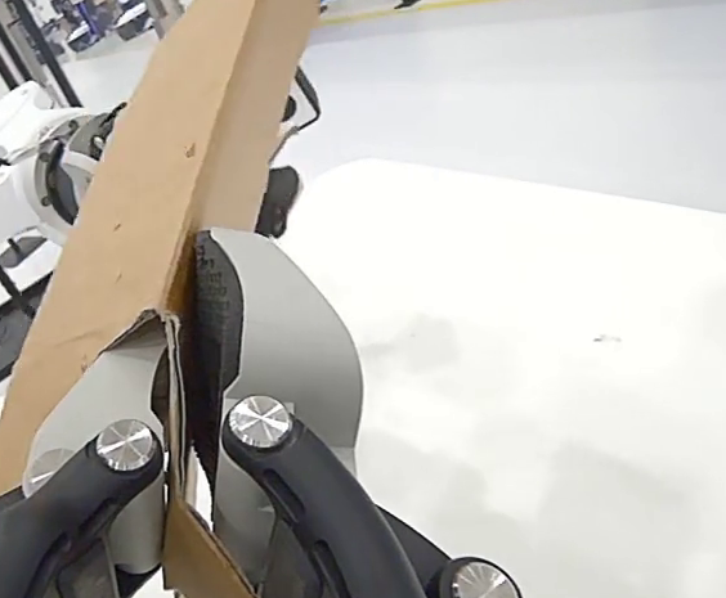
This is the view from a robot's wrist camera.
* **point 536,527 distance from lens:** 32.2 cm
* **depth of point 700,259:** 42.6 cm
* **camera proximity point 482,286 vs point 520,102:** point 482,286
